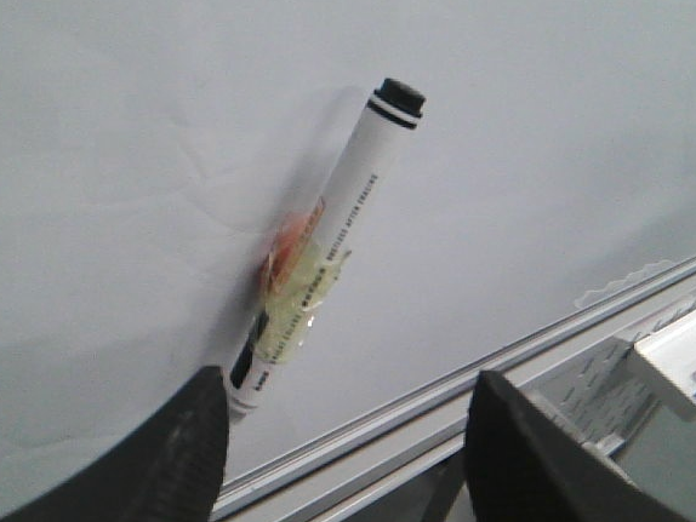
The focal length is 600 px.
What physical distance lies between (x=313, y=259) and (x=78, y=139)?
0.077 metres

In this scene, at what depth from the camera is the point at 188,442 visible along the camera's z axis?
86 millimetres

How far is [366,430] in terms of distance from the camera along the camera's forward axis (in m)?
0.322

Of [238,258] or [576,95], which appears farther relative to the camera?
[576,95]

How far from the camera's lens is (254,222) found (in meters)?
0.182

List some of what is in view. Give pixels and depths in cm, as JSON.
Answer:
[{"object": "marker pen", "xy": [329, 246], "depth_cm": 18.4}]

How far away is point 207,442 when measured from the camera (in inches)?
3.74

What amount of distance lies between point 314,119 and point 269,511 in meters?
0.217

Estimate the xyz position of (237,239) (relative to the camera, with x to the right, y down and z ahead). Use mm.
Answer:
(-34, -7, 182)

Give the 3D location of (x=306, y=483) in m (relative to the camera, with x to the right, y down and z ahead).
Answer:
(-0.022, 0.117, 0.320)

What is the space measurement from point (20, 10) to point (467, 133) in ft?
0.489

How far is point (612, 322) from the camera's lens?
1.526 feet

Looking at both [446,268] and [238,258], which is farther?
[446,268]

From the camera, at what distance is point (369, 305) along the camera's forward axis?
0.252 metres

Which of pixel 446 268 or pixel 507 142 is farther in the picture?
pixel 446 268

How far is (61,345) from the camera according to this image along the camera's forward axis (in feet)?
0.555

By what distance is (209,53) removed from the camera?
140 mm

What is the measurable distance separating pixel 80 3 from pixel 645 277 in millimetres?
461
